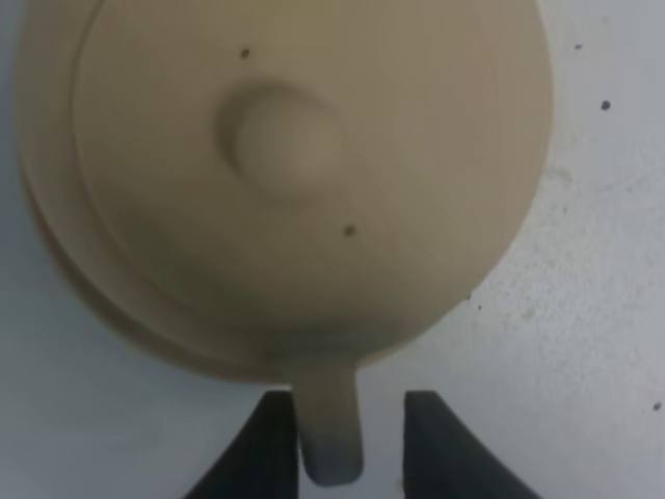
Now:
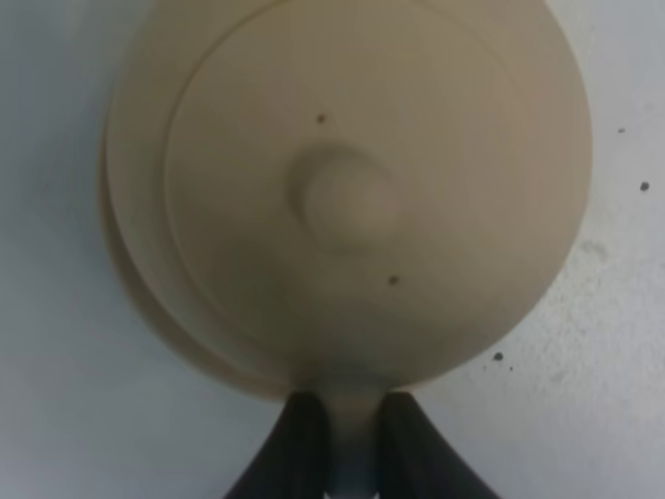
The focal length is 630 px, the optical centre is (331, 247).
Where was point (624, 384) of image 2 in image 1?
[598, 316]
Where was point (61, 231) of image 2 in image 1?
out of view
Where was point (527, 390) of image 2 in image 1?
[498, 329]
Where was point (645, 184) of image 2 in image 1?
[606, 103]
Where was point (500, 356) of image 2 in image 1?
[468, 295]
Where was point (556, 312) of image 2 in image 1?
[523, 244]
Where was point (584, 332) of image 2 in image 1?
[553, 263]
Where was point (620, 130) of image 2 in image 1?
[578, 46]
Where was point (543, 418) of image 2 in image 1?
[517, 358]
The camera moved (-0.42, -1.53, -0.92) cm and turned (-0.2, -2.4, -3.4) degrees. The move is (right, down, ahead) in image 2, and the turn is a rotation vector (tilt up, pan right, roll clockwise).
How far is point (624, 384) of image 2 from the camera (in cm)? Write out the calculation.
Same point in image 1: (598, 316)
Lens distortion: small
Without the rotation = (598, 316) rotated by (0.2, 2.4, 3.4) degrees = (625, 332)
Shift in y = 332 - 384 = -52 px
Pixels from centre = 332 - 247 = 85 px
Depth = (focal length · move down - pixels from centre · move ahead) / shift = (630 · (-1.53) - 85 · (-0.92)) / (-52) = (-963.9 - (-78.2)) / (-52) = -885.7 / (-52) = 17.0 cm
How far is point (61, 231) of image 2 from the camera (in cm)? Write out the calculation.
Same point in image 1: out of view, so can't triangulate
Depth ≈ 16.1 cm
